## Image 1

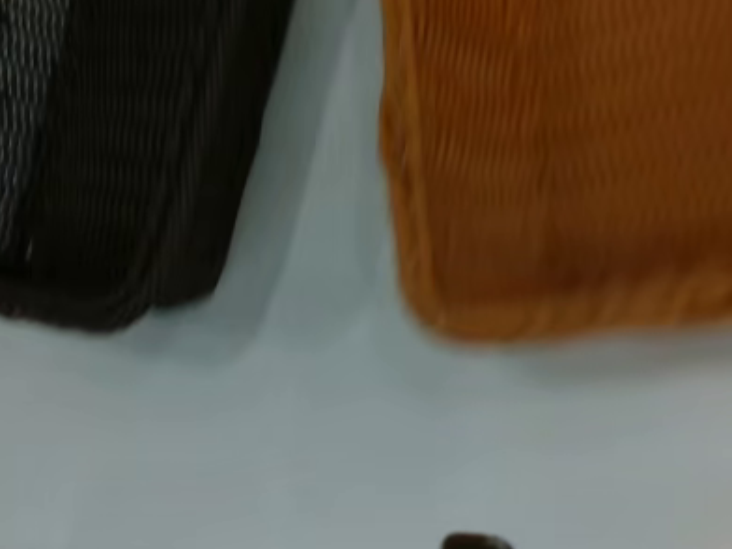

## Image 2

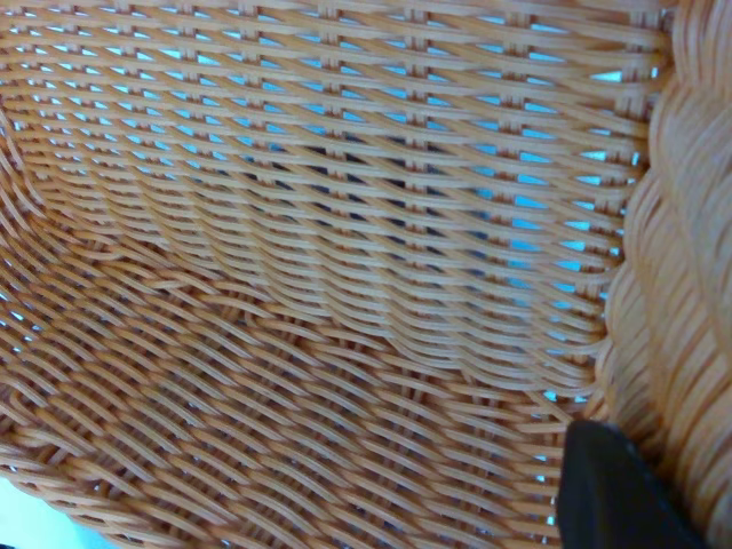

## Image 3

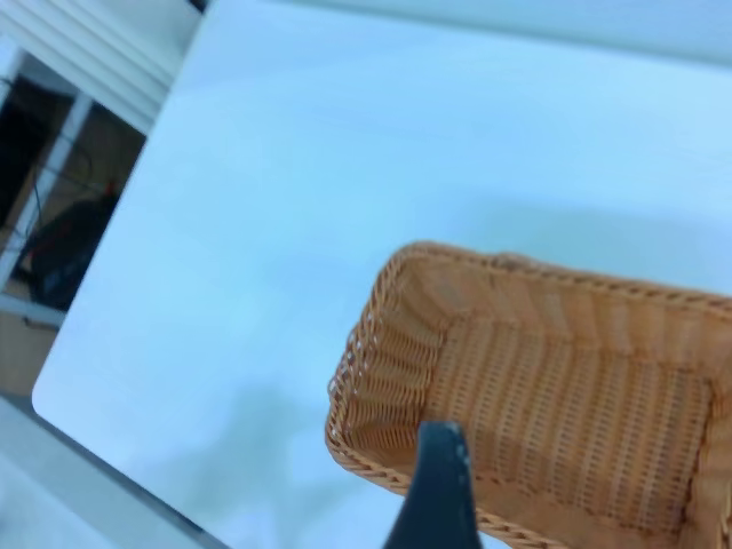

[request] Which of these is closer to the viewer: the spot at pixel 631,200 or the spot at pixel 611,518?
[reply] spot at pixel 611,518
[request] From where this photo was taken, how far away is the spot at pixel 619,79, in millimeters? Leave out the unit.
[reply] 611
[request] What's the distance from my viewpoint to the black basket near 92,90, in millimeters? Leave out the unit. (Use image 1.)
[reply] 665
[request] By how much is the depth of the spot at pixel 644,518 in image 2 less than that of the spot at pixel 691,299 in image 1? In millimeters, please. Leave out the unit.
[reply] 322
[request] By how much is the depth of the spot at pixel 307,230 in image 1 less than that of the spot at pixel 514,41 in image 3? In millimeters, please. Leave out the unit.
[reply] 90
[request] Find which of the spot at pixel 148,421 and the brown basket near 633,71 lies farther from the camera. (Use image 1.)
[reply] spot at pixel 148,421
